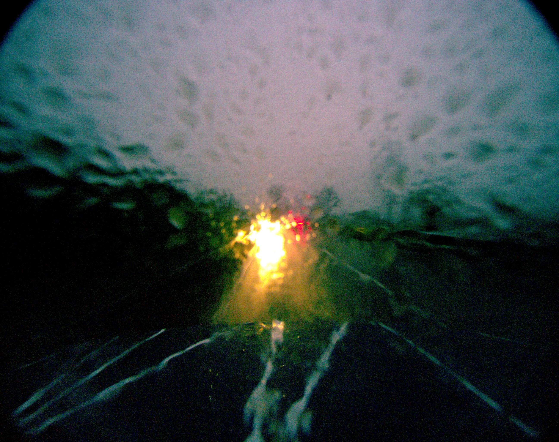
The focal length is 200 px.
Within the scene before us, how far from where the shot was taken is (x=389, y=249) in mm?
9860

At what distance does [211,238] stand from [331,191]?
21.1m

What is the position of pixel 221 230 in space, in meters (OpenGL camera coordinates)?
(-6.45, -0.79, -21.43)

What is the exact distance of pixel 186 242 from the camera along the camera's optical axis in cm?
1188

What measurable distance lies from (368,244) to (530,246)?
11.8 metres

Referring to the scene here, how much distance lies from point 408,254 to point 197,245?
1151cm

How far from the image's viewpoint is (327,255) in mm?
8876

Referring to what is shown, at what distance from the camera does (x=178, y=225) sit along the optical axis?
527 inches

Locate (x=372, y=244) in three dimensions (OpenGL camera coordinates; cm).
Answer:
(568, -131, -1210)

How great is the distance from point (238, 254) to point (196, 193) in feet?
107

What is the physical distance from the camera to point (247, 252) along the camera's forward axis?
10.9 meters

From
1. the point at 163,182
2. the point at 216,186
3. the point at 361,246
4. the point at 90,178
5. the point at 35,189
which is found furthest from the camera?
the point at 216,186

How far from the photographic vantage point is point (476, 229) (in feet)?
69.0

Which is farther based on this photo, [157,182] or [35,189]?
[157,182]

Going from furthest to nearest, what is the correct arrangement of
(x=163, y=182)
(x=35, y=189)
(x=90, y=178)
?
(x=163, y=182)
(x=90, y=178)
(x=35, y=189)

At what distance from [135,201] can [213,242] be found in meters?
5.68

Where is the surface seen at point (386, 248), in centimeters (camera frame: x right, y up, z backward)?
(543, -131, -1008)

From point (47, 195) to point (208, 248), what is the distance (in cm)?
731

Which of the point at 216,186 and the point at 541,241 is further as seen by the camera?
the point at 216,186

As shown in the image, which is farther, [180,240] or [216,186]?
[216,186]

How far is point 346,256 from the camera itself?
8594 mm

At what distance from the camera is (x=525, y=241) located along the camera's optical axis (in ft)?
49.5

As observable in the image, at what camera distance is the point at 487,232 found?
62.6 ft
